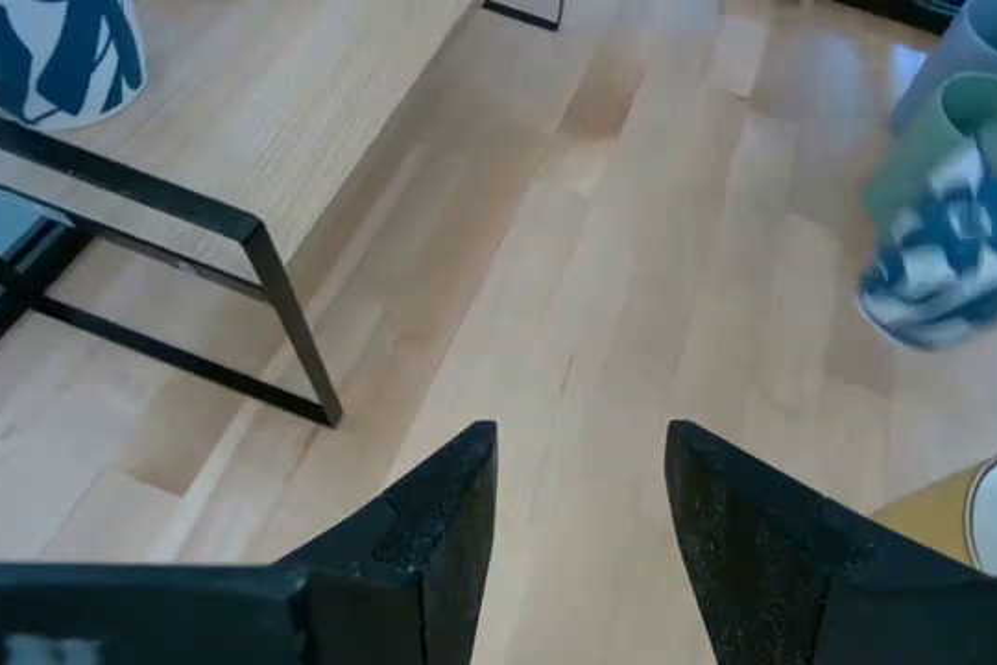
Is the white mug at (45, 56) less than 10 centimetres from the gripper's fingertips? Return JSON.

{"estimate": false}

